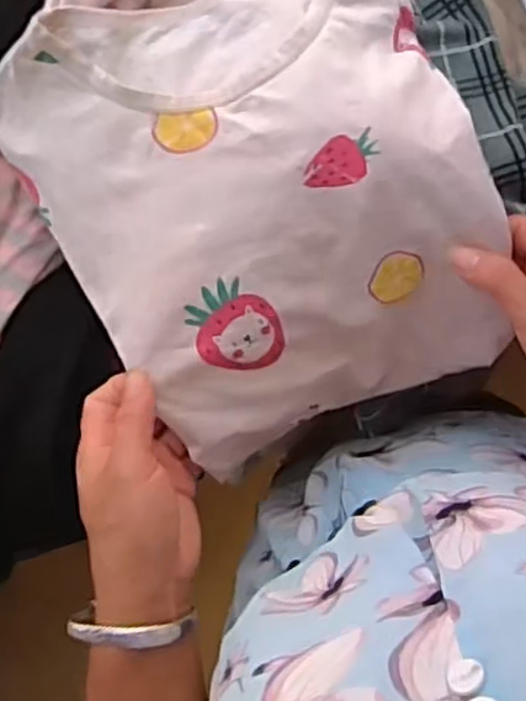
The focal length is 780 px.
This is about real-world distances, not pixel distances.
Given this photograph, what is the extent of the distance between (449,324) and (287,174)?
0.487 ft

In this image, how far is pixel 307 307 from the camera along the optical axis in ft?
1.514

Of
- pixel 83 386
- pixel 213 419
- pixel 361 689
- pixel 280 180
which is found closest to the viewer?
pixel 361 689

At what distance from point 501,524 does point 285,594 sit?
11.8 centimetres

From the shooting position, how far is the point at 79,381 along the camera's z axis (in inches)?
21.20

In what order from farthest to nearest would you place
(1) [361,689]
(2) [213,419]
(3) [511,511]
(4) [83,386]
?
(4) [83,386]
(2) [213,419]
(3) [511,511]
(1) [361,689]

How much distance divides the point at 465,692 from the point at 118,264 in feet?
0.989

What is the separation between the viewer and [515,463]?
1.593 ft

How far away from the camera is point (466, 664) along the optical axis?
27.2cm

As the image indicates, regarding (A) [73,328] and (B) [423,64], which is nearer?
(B) [423,64]

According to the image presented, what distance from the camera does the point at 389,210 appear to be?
0.433 m

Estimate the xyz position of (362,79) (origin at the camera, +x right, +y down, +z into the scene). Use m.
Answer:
(0.057, -0.156, 0.436)

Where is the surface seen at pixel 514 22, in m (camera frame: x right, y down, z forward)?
(0.180, -0.234, 0.533)

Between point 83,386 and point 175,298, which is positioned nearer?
point 175,298

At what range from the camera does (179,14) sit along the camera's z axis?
471mm

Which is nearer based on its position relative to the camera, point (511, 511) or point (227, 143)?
point (511, 511)

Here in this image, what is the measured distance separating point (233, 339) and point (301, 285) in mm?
51

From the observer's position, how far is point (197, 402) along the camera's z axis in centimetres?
48.0

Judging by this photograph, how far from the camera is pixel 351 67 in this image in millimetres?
436

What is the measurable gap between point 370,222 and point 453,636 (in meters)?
0.232

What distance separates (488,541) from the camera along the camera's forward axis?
0.336 meters

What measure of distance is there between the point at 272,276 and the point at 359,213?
2.42 inches

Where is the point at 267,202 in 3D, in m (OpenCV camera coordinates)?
(0.003, -0.084, 0.437)
